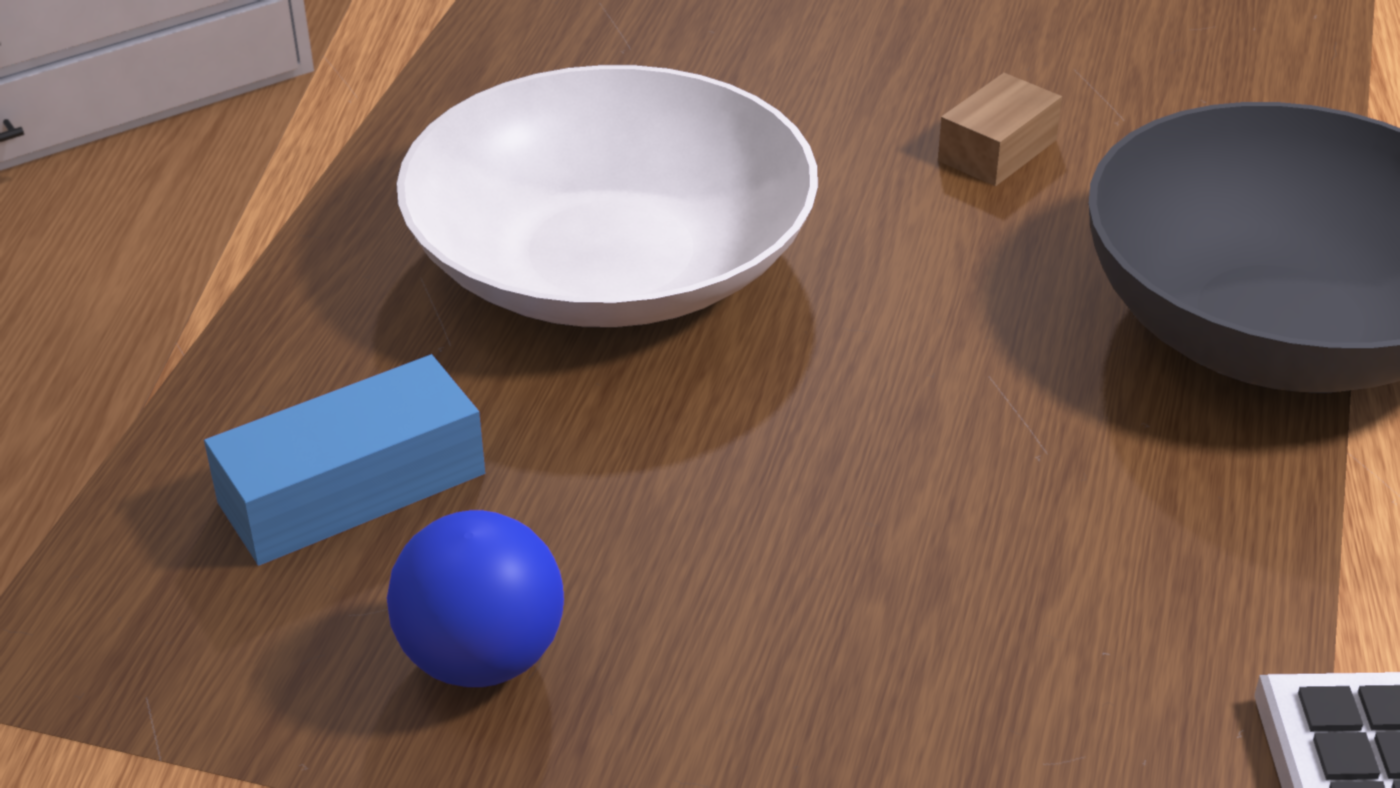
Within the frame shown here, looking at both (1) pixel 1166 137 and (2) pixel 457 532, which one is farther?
(1) pixel 1166 137

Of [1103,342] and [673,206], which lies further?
[673,206]

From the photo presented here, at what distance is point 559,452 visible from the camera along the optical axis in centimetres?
74.5

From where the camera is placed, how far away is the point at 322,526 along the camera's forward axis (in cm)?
70.6

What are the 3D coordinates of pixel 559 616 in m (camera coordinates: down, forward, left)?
(0.072, 0.644, 0.045)

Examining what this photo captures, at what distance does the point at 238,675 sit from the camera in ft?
2.17

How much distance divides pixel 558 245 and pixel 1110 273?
0.752 feet

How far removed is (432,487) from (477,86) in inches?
11.05

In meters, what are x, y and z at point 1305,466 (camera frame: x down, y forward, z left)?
(0.027, 0.737, -0.223)

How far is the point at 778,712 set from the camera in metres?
0.65

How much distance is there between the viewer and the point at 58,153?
245.0 centimetres

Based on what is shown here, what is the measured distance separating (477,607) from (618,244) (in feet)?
0.84

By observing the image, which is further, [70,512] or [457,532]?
[70,512]

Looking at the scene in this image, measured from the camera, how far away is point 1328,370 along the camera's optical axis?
0.72 metres

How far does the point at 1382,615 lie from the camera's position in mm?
680

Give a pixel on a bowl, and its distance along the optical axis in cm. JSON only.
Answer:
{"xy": [1259, 241], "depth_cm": 83.3}

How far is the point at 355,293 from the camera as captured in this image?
81.9cm

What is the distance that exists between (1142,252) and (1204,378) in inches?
2.59
